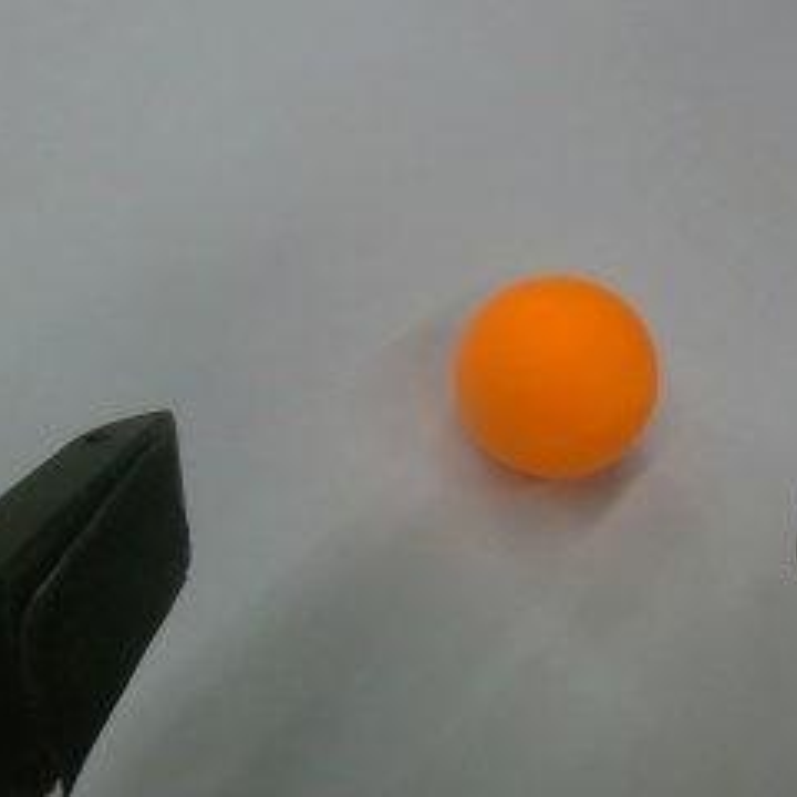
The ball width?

38 mm, roughly.

